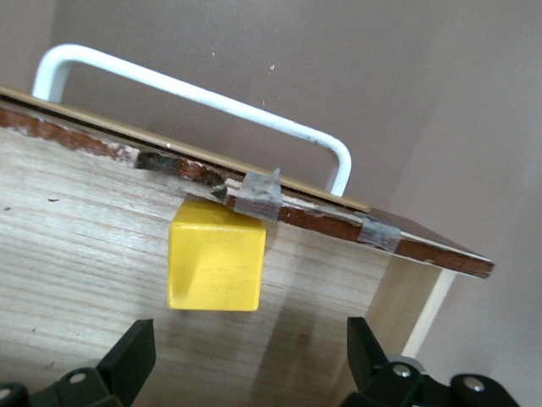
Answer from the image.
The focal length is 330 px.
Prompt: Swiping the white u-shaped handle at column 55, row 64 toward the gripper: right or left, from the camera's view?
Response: right

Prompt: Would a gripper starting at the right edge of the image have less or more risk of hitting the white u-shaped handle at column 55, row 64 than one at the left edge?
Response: less

